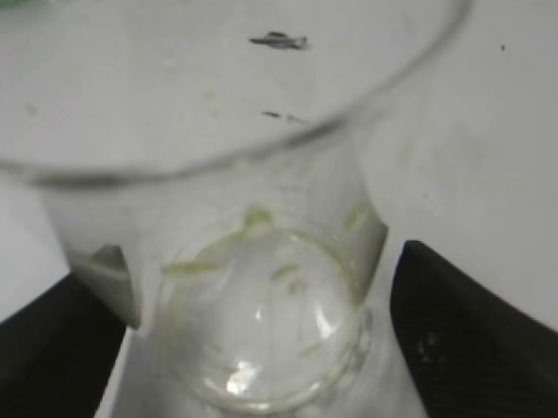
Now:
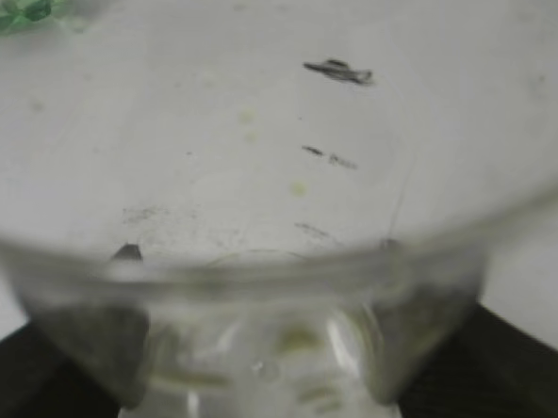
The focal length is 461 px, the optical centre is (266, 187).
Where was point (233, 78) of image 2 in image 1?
[207, 50]
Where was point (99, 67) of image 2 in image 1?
[84, 38]
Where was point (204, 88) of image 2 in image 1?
[180, 58]
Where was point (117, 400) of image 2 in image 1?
on the gripper
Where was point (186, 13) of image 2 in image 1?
out of view
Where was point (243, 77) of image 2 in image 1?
[216, 49]
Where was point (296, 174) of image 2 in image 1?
[258, 132]
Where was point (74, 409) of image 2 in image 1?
on the gripper
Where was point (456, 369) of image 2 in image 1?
on the gripper
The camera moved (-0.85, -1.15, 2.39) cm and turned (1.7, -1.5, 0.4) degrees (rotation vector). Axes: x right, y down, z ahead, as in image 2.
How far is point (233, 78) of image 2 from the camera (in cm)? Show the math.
Match in image 1: (207, 50)
Lens distortion: small
Without the rotation = (207, 50) rotated by (-1.7, 1.5, -0.4) degrees = (219, 66)
Shift in x = 219 - 233 = -14 px
Pixels from centre = 219 - 266 = -47 px
Depth = (focal length * move right - pixels from centre * move ahead) / shift = (461 * (-0.85) - (-47) * 2.39) / (-14) = (-391.85 - (-112.33)) / (-14) = -279.52 / (-14) = 20.0 cm
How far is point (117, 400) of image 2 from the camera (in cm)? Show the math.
Match in image 1: it moves with the camera, so can't triangulate
Estimated depth: about 9.6 cm
